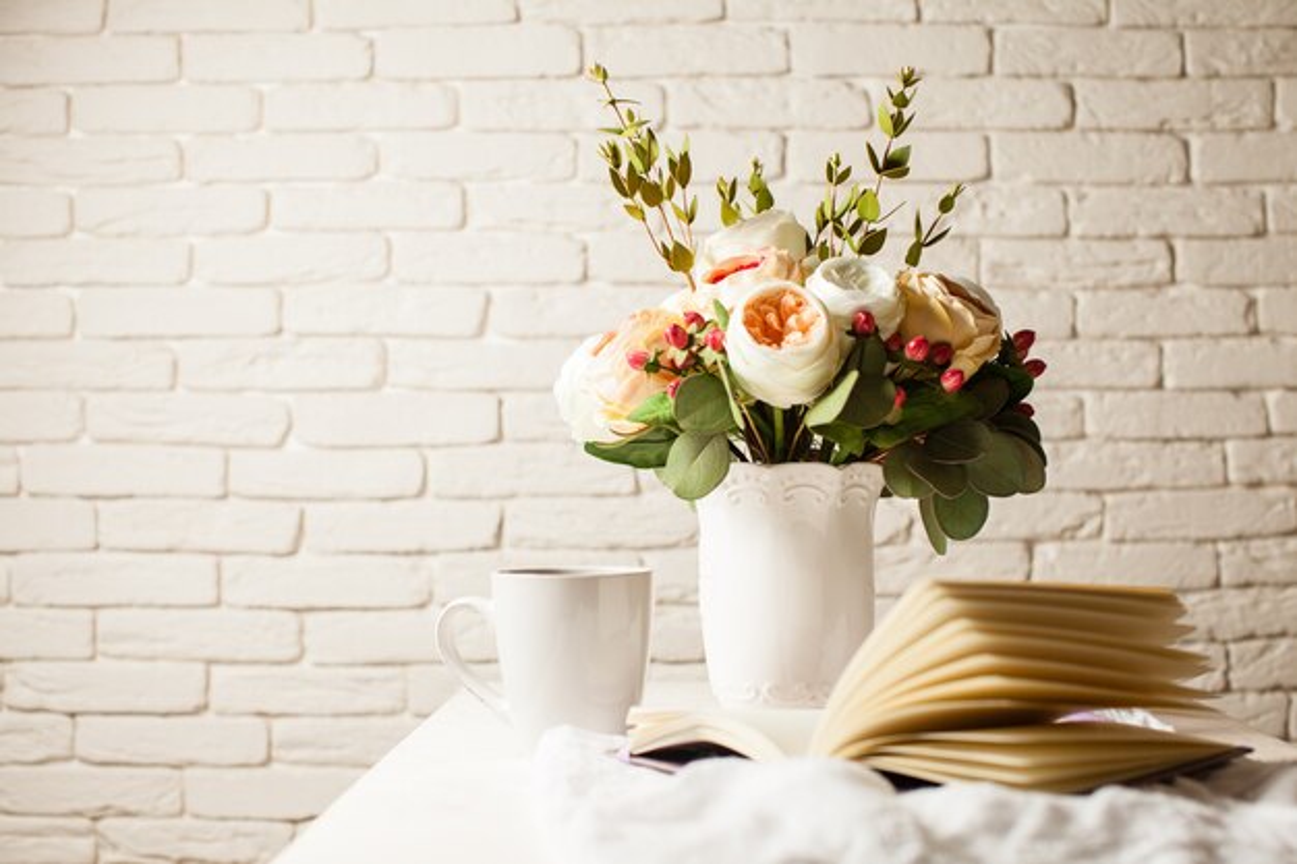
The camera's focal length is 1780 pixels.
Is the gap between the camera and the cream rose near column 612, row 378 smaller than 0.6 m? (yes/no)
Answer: No.
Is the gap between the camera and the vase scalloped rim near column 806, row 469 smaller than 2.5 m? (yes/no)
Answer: Yes.
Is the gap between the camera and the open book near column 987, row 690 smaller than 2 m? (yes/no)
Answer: Yes.
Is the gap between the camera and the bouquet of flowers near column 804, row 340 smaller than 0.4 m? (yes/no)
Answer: No.
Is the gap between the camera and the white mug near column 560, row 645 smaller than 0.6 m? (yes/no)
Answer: No.
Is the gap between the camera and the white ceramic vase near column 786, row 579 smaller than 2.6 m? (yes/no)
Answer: Yes.
